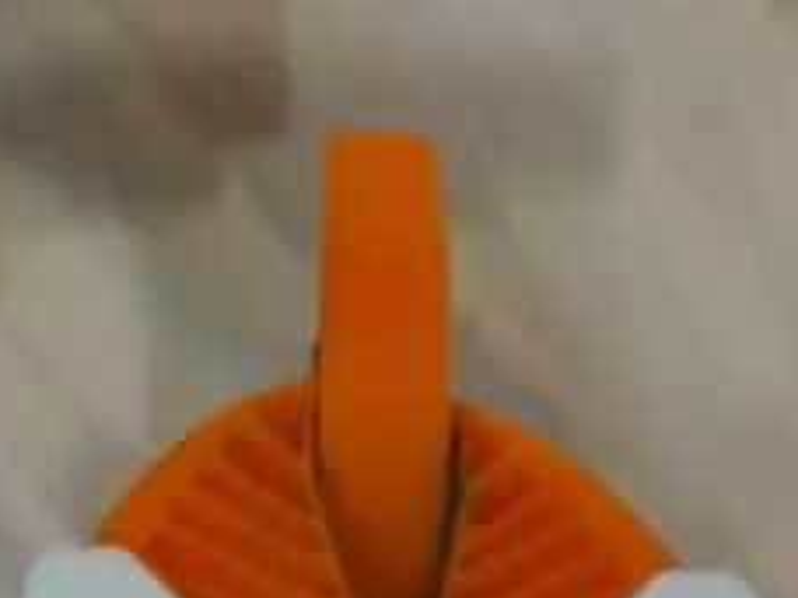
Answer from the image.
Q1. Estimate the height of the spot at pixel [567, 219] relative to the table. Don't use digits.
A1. zero inches

